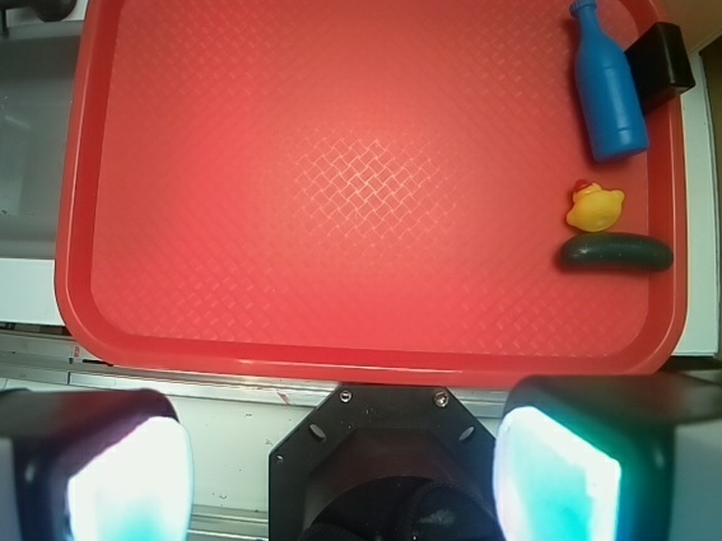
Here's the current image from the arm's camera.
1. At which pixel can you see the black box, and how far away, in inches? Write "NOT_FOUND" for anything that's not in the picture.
[660, 63], 10 inches
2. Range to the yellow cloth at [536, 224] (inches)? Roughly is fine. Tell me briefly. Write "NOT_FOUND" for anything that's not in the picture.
NOT_FOUND
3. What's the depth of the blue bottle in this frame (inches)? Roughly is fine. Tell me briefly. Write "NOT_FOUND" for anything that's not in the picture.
10 inches from the camera.
